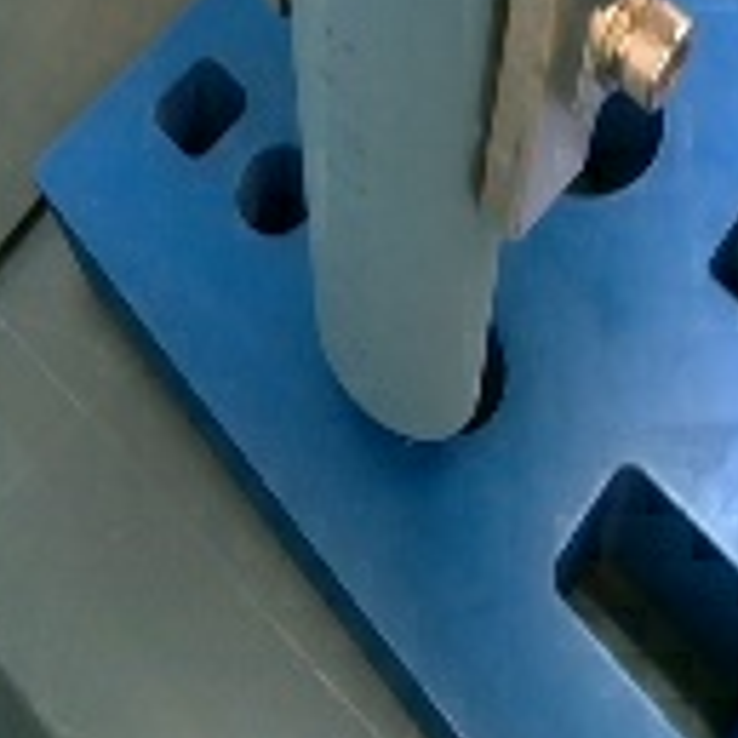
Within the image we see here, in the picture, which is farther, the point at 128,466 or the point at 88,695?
the point at 128,466

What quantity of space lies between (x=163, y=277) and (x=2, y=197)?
9.6 centimetres

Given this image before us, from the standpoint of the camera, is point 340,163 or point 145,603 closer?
point 340,163

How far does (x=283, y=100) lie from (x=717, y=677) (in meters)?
0.16

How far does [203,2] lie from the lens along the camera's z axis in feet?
0.87

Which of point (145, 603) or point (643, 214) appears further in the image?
point (145, 603)

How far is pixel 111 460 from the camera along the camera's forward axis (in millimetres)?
270

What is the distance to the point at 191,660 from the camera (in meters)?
0.25

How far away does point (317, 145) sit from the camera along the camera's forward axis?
146 millimetres

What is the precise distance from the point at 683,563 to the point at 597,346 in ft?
0.14

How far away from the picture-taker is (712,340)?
212 millimetres

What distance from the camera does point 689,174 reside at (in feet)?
0.75

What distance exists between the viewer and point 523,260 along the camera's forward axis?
22.4cm

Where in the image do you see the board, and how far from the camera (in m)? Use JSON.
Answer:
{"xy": [443, 597], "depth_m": 0.198}

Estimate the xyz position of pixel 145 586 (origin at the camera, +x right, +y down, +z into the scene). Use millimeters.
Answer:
(-63, 45, 257)

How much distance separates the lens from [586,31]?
0.11 metres

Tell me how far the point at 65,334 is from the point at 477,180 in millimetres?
189

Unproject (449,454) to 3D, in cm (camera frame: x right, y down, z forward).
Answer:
(1.8, 1.4, 20.9)
